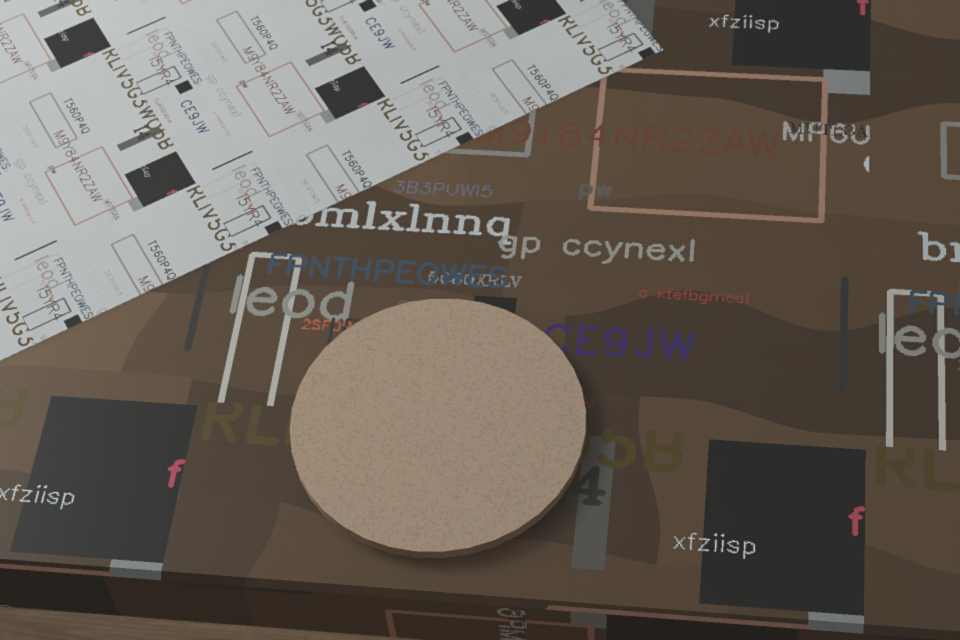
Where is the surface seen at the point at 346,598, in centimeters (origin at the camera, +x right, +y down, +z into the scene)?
(-3.8, 8.0, 60.2)

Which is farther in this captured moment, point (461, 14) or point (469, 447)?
point (461, 14)

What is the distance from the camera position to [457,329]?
642mm

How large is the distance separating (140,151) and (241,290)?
6.9cm

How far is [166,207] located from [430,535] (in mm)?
153

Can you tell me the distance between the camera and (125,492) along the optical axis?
2.038 ft

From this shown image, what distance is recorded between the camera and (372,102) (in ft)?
2.30

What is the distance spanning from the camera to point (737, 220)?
665 millimetres

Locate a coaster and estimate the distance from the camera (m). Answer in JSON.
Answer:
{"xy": [438, 428], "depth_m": 0.623}

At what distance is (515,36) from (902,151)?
13.6 centimetres

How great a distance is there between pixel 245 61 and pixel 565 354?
0.16 meters

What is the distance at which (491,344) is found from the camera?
2.095 ft

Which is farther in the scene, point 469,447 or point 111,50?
point 111,50

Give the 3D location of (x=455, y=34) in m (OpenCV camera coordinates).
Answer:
(-0.008, -0.097, 0.716)

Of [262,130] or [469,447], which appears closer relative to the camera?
[469,447]

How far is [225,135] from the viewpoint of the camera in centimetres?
69.6

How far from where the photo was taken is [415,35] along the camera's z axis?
2.351 feet

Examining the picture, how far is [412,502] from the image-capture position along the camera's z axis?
1.998ft
